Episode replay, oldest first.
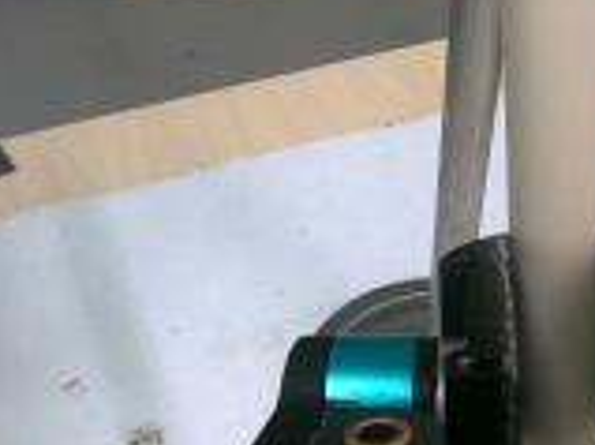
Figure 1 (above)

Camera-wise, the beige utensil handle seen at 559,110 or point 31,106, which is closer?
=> beige utensil handle seen at 559,110
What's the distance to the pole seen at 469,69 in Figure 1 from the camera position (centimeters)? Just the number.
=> 26.2
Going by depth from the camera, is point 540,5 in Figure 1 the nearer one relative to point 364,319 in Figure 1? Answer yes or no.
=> Yes.
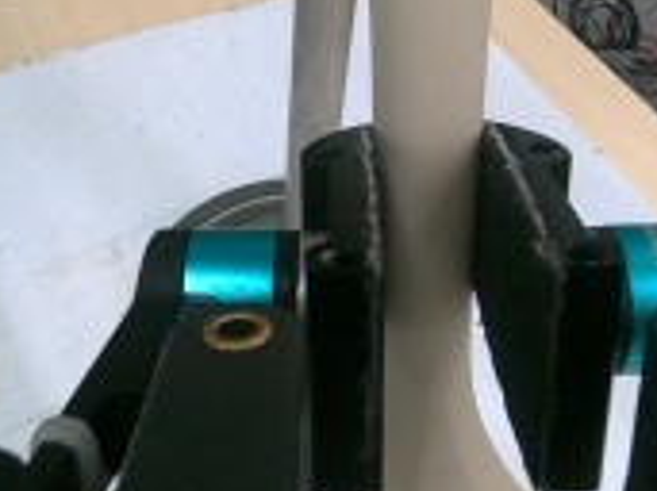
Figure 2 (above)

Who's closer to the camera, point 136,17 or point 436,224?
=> point 436,224
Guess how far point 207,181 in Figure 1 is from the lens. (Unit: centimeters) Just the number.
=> 52.8
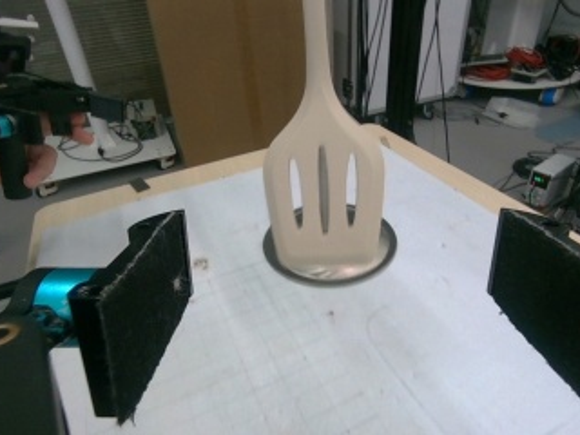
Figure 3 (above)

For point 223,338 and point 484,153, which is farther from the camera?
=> point 484,153
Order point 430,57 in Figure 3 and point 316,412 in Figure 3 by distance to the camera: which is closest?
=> point 316,412 in Figure 3
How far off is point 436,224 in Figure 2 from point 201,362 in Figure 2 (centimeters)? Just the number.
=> 4.6
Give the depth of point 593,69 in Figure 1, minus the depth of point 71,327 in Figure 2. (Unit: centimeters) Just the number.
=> -28.3
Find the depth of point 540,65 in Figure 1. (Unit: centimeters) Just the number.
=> 9.0
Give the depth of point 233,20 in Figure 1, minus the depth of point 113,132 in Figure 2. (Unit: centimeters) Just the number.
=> 136.1
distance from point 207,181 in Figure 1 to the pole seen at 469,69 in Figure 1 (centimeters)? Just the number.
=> 28.8
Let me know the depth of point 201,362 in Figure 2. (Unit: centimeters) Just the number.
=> 6.5
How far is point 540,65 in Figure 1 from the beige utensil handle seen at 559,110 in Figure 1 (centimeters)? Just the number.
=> 0.5
